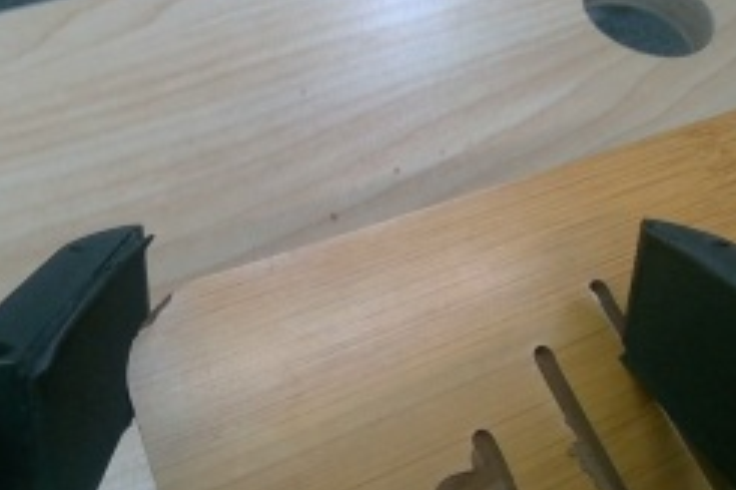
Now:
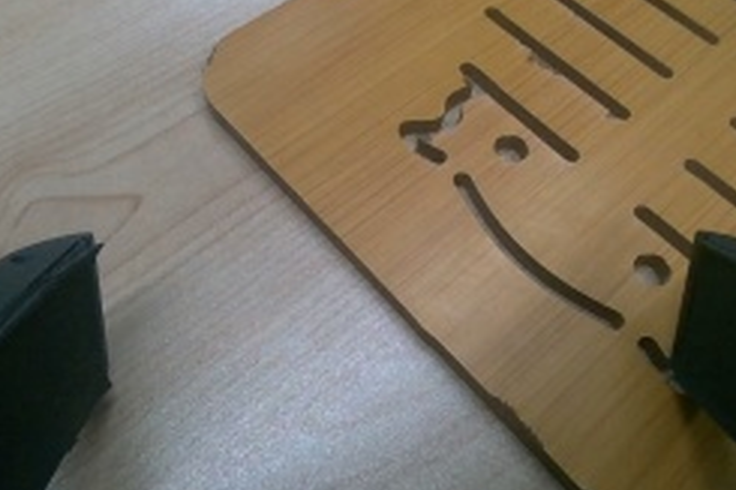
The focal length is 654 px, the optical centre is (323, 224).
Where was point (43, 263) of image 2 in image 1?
on the gripper
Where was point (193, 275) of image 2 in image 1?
out of view
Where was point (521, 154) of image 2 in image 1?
out of view
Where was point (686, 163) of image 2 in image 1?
out of view
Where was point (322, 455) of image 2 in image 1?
out of view
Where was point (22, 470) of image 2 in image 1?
on the gripper
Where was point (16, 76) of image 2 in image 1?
hidden
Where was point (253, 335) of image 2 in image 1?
out of view
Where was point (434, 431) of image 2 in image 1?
out of view
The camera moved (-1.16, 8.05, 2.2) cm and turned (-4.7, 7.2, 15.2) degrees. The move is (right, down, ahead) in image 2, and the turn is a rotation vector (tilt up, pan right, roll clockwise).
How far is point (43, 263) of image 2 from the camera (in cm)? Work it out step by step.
In image 1: it moves with the camera, so can't triangulate
Estimated depth ≈ 7.7 cm
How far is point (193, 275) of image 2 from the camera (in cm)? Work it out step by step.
In image 1: out of view, so can't triangulate
Estimated depth ≈ 10.9 cm
